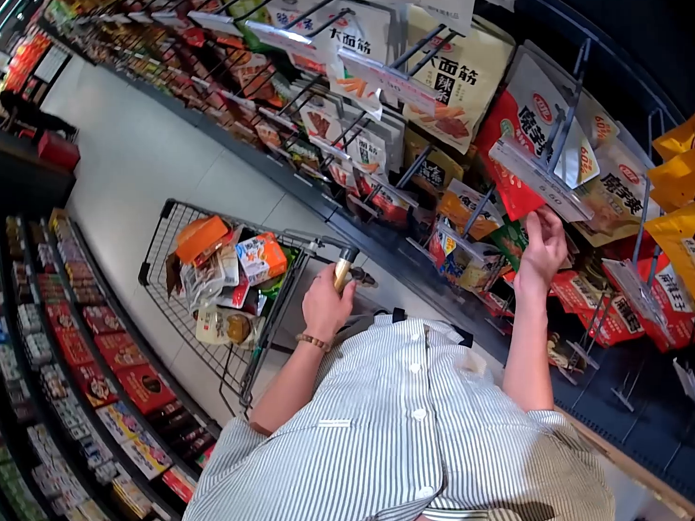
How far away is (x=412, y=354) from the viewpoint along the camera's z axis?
378 mm

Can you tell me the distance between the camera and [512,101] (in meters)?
0.322

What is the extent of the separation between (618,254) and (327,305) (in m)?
0.628

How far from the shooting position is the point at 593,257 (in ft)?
1.642

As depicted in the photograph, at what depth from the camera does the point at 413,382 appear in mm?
309

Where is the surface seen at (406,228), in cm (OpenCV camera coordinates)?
(26.7, -14.4, 130.4)

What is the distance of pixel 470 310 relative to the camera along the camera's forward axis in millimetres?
1282

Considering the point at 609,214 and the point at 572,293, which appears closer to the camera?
the point at 609,214

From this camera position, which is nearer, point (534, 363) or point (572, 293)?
point (534, 363)

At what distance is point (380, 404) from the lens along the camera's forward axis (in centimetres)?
26.6

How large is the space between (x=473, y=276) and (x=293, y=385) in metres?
0.725

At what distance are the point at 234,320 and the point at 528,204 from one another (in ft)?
2.750

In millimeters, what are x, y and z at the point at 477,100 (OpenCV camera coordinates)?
(195, -242, 359)

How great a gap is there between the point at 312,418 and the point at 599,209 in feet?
1.702

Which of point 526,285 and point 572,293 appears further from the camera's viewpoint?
point 572,293

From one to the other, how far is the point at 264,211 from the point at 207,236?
30.80 inches

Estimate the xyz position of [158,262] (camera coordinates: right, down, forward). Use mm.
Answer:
(-767, 2, 1010)

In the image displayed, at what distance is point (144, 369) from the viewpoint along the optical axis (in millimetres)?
1425

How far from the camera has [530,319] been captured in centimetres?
36.2

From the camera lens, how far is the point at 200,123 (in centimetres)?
168.5

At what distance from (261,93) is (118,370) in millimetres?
1691
